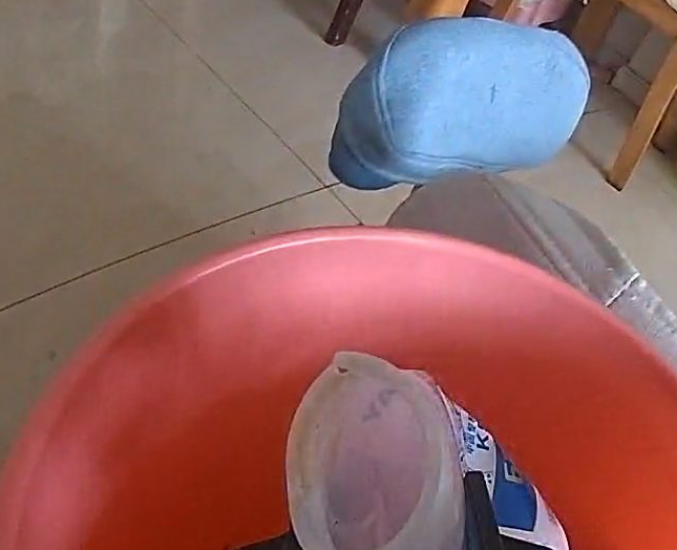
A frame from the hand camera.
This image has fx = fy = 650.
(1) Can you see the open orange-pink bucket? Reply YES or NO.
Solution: YES
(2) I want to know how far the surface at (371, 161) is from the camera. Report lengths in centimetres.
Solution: 41.0 cm
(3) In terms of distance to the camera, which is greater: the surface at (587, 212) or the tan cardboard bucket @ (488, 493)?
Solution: no tan cardboard bucket in this image
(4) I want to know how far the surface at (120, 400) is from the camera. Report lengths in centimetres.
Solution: 15.6 cm
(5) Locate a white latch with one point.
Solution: white latch not found
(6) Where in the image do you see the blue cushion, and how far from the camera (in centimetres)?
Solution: (462, 109), 43.0 cm
